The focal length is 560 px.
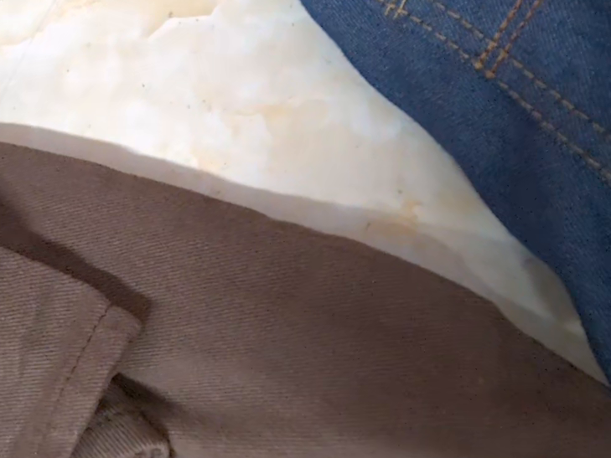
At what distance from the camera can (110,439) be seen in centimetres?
17.4

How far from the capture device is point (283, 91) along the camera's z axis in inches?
8.77

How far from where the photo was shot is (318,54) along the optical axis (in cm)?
22.6

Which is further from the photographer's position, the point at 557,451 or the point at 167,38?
the point at 167,38

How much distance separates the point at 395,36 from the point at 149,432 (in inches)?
5.70

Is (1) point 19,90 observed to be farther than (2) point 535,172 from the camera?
Yes

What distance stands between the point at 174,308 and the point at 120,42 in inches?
4.32

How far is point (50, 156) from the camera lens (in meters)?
0.203

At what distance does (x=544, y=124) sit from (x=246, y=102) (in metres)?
0.096

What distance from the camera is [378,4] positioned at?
203mm

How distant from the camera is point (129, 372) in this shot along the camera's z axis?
18.7cm

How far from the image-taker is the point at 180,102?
222 millimetres

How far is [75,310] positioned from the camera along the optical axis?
181mm

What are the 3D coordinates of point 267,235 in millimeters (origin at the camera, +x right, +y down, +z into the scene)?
(-14, 2, 195)

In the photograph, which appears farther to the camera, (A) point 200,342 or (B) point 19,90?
(B) point 19,90

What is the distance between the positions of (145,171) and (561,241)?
5.31 inches

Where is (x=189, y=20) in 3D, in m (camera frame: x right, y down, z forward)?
(-0.047, -0.077, 0.229)

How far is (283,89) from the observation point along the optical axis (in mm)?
223

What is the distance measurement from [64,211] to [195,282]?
2.22 inches

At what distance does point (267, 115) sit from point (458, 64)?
0.210ft

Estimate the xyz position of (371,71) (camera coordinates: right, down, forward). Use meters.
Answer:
(0.019, -0.049, 0.213)
